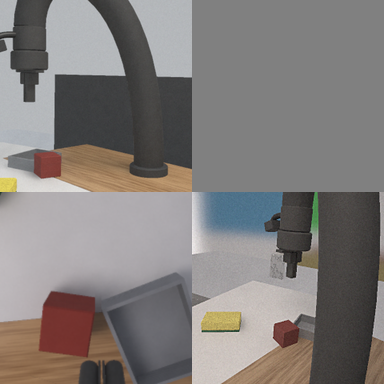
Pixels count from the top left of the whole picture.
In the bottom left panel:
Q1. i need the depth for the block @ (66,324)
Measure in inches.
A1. Estimated at 9.4 inches.

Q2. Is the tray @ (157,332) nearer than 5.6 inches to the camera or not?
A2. No.

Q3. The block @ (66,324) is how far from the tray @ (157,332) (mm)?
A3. 109 millimetres

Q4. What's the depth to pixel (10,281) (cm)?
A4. The depth is 27.9 centimetres.

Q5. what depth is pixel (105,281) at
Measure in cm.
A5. I'd say 27.9 centimetres.

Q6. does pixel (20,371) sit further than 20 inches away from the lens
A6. No.

